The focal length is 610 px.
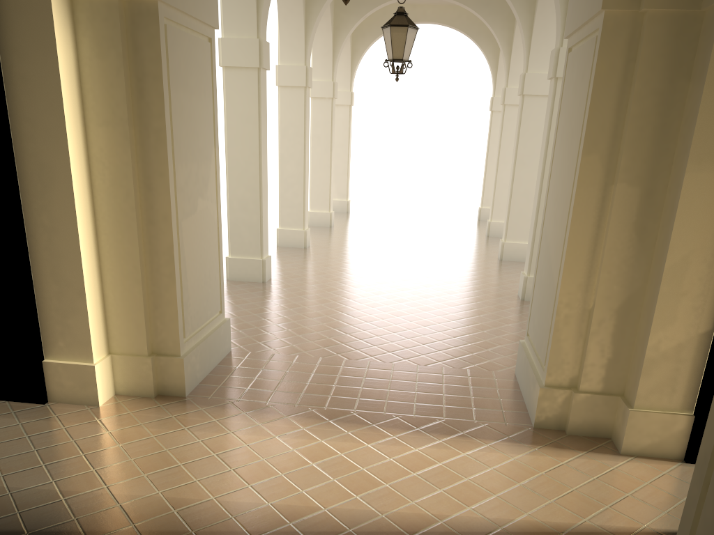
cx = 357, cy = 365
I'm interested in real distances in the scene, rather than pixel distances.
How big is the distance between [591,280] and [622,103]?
1451 millimetres

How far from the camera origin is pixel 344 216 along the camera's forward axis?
68.1ft

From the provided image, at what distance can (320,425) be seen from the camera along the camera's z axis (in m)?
5.78

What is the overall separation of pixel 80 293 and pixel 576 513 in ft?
15.3

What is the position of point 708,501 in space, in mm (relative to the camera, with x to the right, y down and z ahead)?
(1430, 559, 2486)

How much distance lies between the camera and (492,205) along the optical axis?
17631 millimetres

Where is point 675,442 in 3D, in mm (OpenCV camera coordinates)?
(2813, 681, 5384)

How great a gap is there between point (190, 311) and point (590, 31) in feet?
14.7

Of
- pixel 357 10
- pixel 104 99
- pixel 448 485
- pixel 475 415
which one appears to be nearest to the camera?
pixel 448 485

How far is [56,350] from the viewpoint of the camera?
5.87 meters

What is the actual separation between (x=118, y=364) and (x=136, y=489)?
1.92 m

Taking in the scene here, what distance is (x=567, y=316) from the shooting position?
5.57 m

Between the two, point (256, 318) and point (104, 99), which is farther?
point (256, 318)

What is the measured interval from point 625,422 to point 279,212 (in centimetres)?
1093

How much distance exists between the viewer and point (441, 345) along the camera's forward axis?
818 cm

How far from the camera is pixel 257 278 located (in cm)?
1117

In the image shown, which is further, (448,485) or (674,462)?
(674,462)

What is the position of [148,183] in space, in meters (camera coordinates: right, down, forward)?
(-1.91, -1.67, 5.61)

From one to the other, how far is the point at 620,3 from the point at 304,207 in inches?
410

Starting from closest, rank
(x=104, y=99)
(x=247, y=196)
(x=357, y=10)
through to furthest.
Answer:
(x=104, y=99) < (x=247, y=196) < (x=357, y=10)

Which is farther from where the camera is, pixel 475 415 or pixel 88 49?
pixel 475 415

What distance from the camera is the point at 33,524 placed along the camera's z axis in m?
4.18

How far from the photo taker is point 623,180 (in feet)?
16.5
